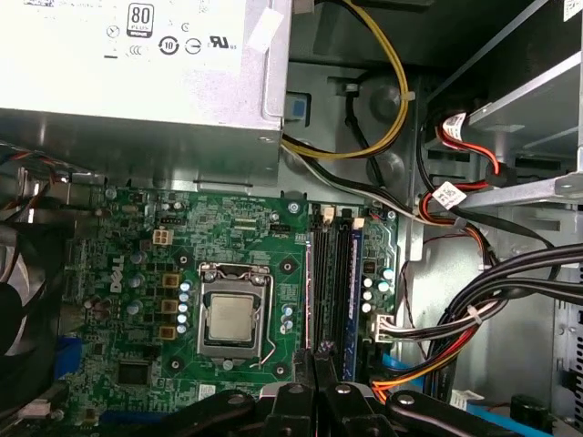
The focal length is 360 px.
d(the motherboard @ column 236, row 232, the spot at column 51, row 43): 0.163 m.
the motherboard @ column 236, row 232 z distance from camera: 0.263 m.
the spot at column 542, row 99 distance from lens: 0.171 m.
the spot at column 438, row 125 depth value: 0.232 m.
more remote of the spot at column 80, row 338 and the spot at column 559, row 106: The spot at column 80, row 338.
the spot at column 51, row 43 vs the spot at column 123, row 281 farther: The spot at column 123, row 281.
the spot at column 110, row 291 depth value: 0.257 m.
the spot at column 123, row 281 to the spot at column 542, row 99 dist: 0.276 m.
